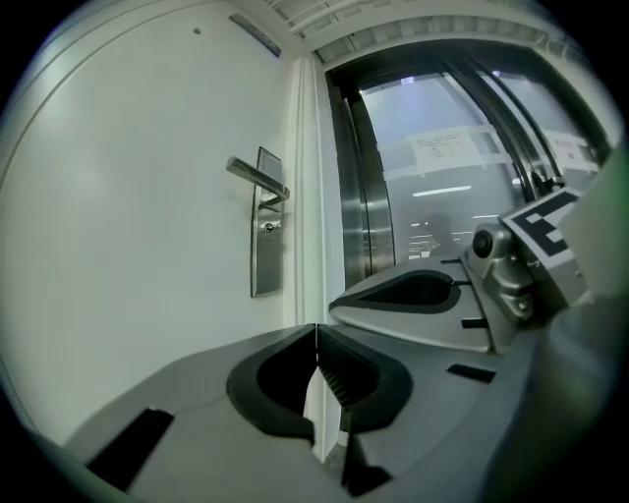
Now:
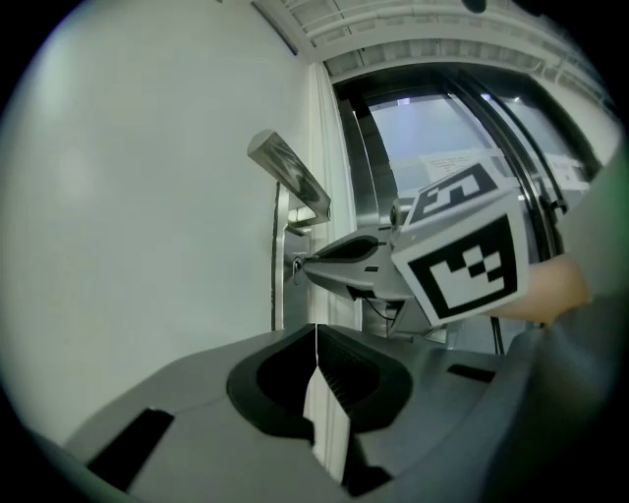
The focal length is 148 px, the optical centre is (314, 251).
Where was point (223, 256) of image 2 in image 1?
[221, 221]
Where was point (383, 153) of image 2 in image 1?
[372, 137]
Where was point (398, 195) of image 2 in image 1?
[384, 177]
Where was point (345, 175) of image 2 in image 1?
[319, 163]
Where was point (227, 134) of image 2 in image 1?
[219, 153]
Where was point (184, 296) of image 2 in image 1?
[201, 238]
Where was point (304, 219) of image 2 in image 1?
[273, 198]
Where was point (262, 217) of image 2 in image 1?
[245, 200]
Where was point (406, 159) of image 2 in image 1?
[393, 141]
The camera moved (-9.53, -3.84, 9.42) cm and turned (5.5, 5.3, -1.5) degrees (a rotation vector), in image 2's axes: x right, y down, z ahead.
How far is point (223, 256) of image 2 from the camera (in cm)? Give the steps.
Same point in image 1: (221, 221)
Lens distortion: too large to triangulate
Depth ≈ 11.5 cm
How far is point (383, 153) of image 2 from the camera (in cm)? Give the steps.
Same point in image 1: (372, 137)
Lens distortion: too large to triangulate
Depth ≈ 64.2 cm
